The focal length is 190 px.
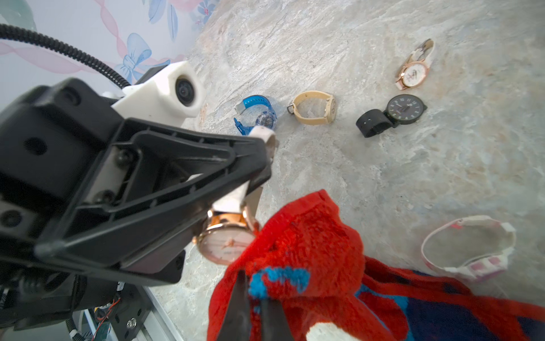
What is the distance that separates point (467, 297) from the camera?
169 mm

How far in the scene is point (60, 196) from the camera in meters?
0.078

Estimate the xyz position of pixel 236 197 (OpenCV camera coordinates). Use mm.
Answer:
(-10, 11, 82)

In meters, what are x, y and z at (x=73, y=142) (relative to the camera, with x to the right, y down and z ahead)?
(-0.085, -0.012, 0.087)

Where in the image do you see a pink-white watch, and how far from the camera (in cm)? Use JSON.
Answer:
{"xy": [468, 247], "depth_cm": 18.7}

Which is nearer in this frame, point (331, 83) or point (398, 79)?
point (398, 79)

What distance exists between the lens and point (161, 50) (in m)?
0.568

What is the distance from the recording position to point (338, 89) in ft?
1.005

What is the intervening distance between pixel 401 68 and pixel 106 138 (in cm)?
35.5

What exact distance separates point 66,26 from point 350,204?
645 millimetres

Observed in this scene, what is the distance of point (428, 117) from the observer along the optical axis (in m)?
0.239

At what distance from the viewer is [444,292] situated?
17.7 centimetres

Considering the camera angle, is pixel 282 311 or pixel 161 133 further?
pixel 161 133

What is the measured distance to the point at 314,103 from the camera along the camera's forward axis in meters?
0.315

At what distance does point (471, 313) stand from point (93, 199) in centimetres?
27.8

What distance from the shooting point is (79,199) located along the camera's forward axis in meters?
0.073

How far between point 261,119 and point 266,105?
0.156ft

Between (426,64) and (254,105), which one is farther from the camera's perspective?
(254,105)
